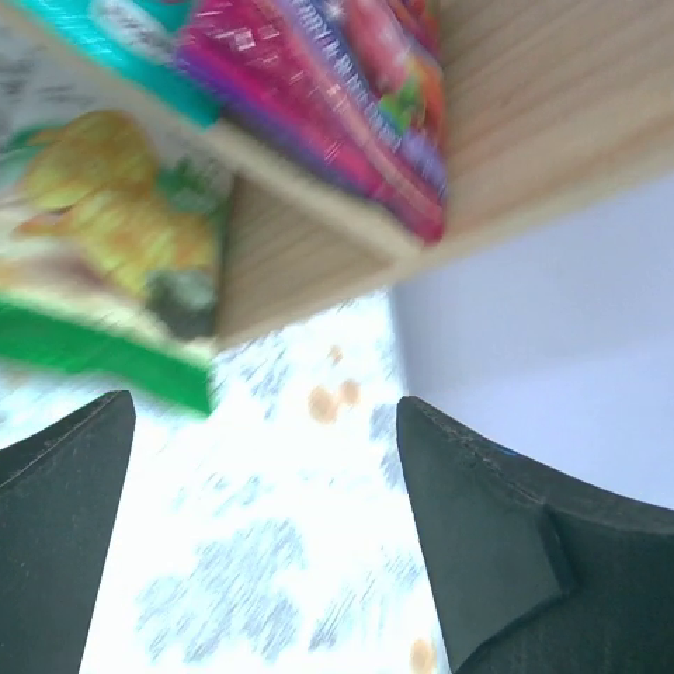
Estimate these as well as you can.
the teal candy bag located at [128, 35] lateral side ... left
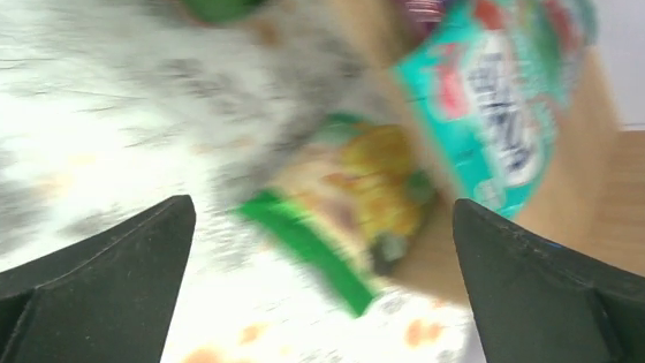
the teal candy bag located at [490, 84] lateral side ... right
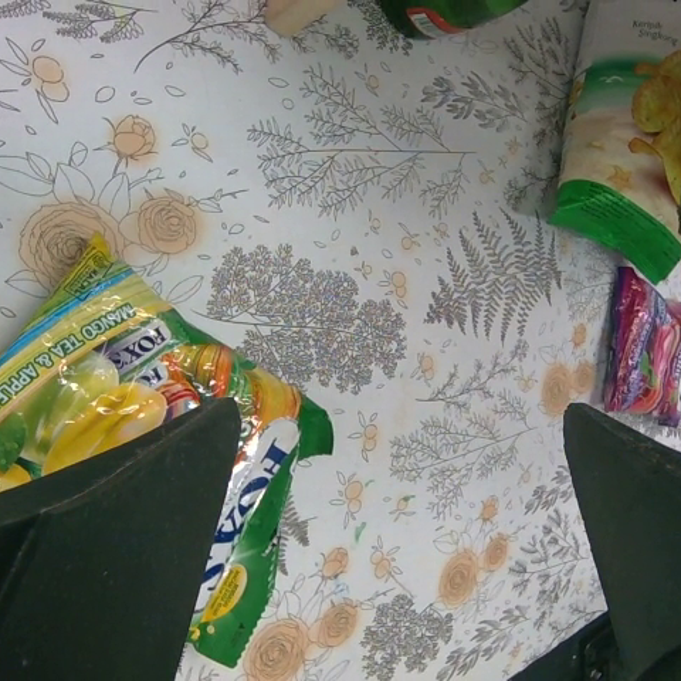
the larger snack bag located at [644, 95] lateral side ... right
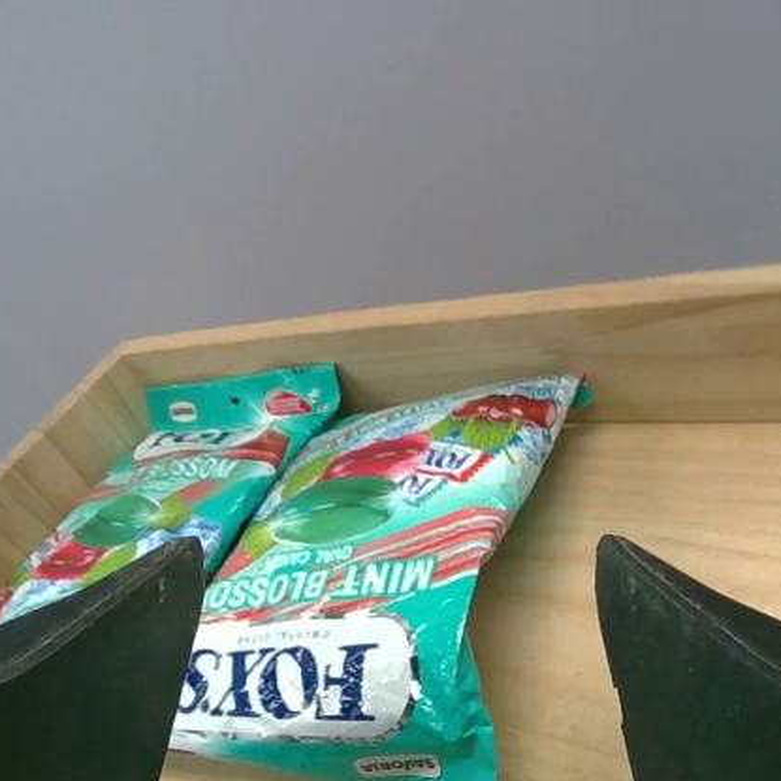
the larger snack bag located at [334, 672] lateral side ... left
